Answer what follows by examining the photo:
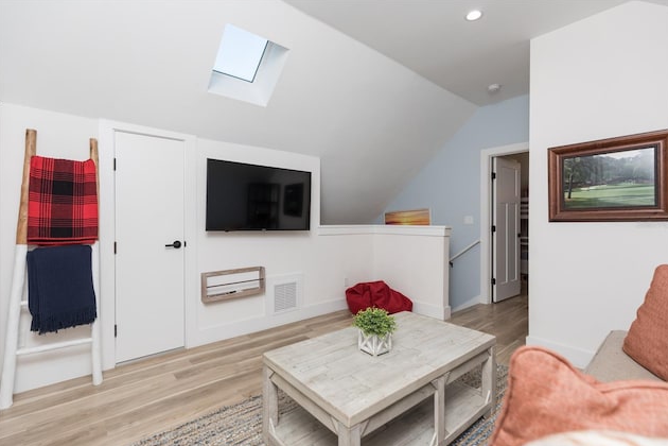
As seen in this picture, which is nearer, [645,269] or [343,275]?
[645,269]

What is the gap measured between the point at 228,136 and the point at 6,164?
5.12 ft

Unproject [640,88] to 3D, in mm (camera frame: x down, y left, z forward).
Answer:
(-944, -2158, 2216)

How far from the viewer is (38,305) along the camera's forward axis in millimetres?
2099

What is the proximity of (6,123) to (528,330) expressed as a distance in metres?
4.50

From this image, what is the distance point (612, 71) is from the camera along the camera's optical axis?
7.63ft

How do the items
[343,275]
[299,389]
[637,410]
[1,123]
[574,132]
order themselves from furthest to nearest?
[343,275], [574,132], [1,123], [299,389], [637,410]

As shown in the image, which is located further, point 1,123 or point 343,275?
point 343,275

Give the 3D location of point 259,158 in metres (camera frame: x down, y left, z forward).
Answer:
(-0.68, 0.79, 3.33)

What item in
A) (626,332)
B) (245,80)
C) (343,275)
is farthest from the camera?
(343,275)

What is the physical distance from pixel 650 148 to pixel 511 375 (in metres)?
2.62

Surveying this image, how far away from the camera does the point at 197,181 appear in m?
2.92

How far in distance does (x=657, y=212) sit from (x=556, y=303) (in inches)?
37.2

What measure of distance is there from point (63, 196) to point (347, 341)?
2.19 metres

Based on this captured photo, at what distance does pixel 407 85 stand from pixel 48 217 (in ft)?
11.2

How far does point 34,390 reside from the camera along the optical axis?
7.14 feet

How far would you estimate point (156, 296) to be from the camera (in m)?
2.70

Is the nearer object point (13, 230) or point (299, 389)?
point (299, 389)

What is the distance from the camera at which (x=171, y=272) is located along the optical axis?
9.12ft

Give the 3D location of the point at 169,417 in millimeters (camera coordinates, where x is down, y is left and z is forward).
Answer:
(1156, 980, 1878)

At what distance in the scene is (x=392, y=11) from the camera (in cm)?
239

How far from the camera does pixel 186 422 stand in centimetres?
183

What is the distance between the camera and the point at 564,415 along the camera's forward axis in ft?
1.53
